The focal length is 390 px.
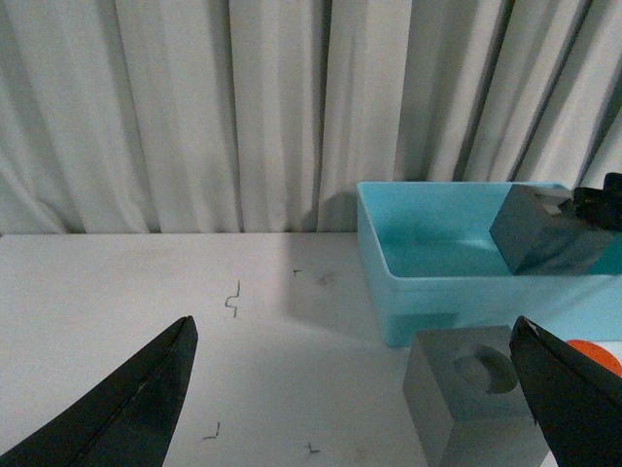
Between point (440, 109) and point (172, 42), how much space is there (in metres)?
0.366

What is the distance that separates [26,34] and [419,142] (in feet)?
1.713

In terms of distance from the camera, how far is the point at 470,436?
280mm

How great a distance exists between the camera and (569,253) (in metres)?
0.431

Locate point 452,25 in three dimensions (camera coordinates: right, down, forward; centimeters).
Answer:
(18.1, -27.2, 49.1)

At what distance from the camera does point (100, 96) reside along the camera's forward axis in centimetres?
50.2

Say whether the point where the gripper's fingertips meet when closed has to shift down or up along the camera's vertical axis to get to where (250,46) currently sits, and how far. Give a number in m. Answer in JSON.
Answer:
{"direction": "up", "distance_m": 0.255}

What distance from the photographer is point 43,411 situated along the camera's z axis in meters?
0.365

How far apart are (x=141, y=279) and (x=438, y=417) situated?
416 mm

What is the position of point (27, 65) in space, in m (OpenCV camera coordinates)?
(-0.347, -0.212, 0.471)

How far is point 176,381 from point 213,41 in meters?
0.483

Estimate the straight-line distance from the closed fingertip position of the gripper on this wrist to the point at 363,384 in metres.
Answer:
0.322

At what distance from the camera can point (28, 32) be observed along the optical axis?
0.450 m

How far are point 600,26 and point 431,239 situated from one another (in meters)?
0.346

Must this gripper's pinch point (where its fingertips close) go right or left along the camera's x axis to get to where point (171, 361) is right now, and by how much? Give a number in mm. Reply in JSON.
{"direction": "left", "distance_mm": 39}

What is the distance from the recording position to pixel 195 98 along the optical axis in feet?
1.666

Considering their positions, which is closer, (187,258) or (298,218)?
(187,258)

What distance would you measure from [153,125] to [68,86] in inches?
4.25

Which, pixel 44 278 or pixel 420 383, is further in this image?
pixel 44 278

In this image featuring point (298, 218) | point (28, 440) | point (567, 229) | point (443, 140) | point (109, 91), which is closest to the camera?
point (28, 440)

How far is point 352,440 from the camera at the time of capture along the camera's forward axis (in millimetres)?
343

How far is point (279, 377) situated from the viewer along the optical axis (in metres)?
0.402

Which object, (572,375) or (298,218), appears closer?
(572,375)

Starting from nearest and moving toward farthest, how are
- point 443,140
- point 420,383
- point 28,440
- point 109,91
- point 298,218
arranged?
1. point 28,440
2. point 420,383
3. point 109,91
4. point 443,140
5. point 298,218

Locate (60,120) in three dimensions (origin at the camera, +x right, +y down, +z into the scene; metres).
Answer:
(-0.331, -0.158, 0.509)

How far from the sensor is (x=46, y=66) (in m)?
0.472

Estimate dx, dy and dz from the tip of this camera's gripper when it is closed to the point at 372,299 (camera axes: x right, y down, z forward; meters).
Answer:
(0.067, 0.052, 0.375)
